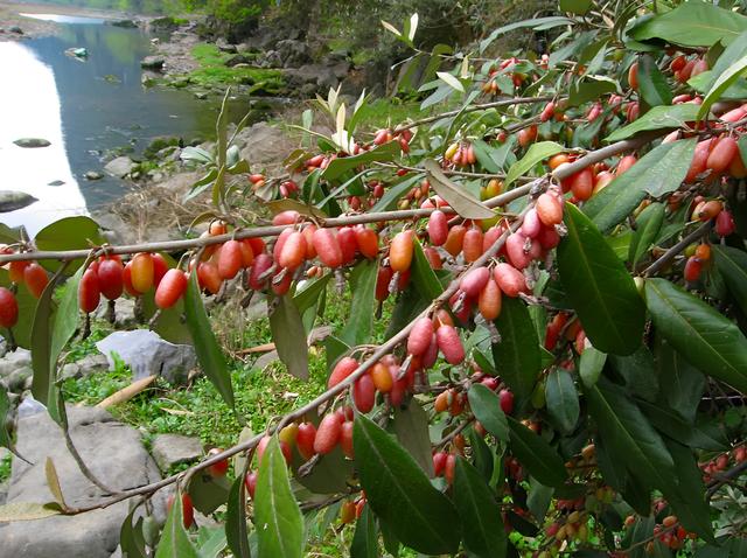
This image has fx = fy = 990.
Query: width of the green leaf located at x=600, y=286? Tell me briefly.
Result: 0.03 metres
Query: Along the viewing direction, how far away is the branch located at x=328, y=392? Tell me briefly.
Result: I'd say 0.48 metres.
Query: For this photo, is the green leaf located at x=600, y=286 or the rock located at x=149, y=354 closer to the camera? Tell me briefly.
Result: The green leaf is nearer the lens.
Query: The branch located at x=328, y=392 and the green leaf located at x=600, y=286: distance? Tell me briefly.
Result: Approximately 0.14 metres.
